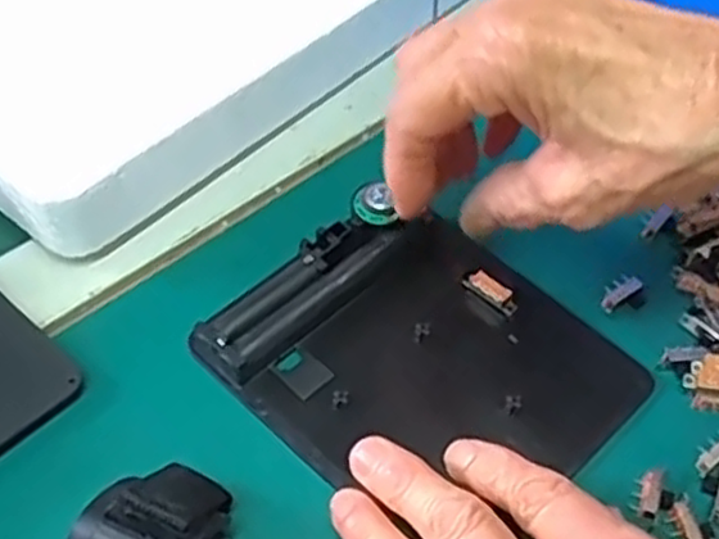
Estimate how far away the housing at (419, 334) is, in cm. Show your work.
Edges: (195, 357), (632, 357)
Physical span ≈ 15.4 cm
Span in pixels = 632 − 195 = 437 px
Focal length ≈ 880 px
Distance from the camera = focal length × physical span / span in pixels = 880 × 15.4 / 437 = 31.0 cm
